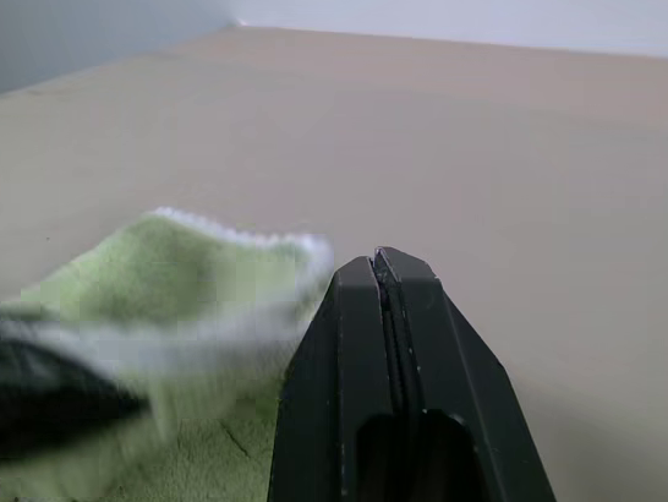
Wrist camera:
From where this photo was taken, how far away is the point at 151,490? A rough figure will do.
114 mm
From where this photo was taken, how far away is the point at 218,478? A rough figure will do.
113 mm
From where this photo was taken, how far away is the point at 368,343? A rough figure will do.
66 mm
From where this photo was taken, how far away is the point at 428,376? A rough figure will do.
62 mm
